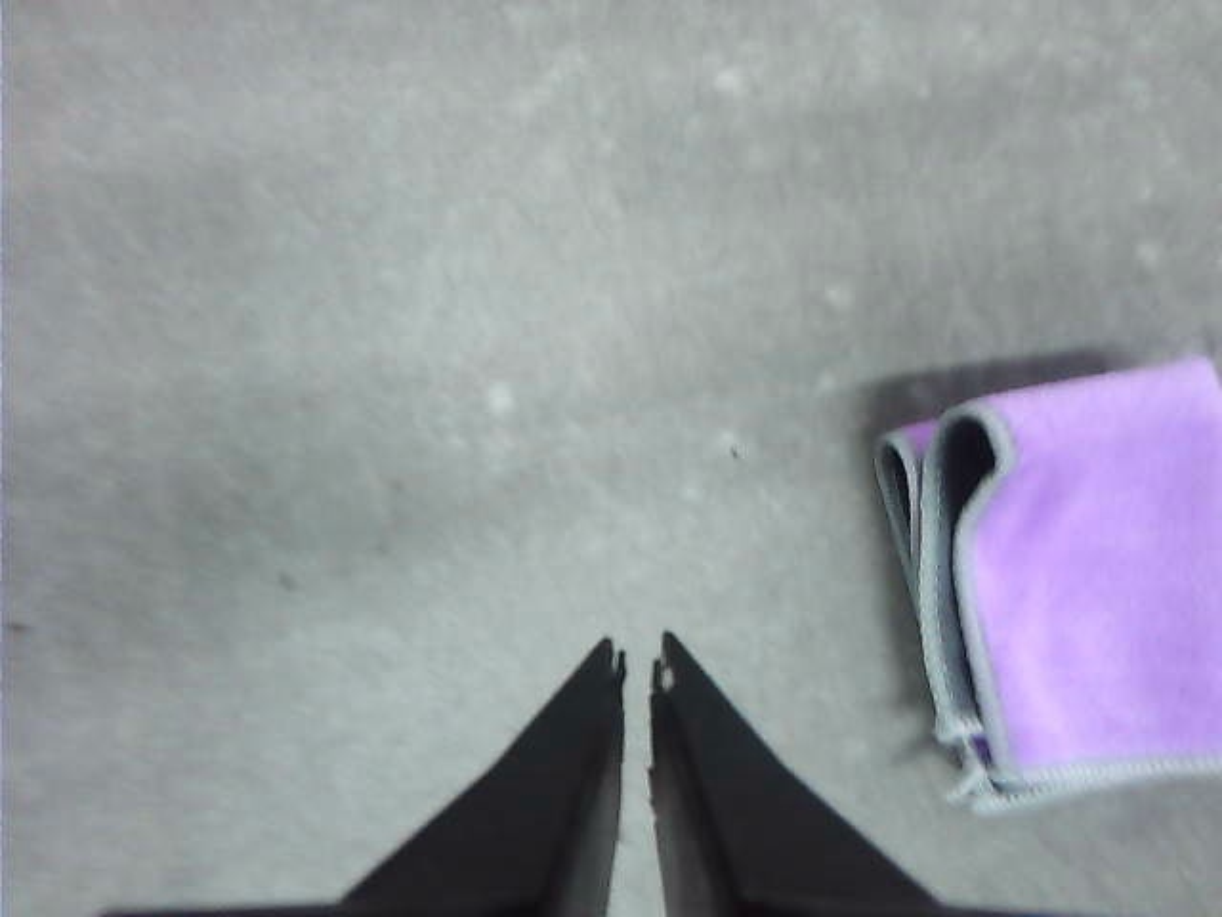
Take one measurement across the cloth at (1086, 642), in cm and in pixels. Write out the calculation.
Physical span ≈ 13.6 cm
Edges: (1041, 387), (1111, 784)
Apparent span = √((1111 - 1041)² + (784 - 387)²) = 403 px
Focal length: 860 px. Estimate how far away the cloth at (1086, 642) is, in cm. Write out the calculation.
Depth = focal length · physical span / apparent span = 860 · 13.6 / 403 = 29.0 cm
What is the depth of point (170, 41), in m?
0.293
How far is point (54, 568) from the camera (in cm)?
25.8
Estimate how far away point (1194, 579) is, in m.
0.305
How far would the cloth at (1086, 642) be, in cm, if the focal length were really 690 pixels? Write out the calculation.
Depth = focal length · physical span / apparent span = 690 · 13.6 / 403 = 23.3 cm
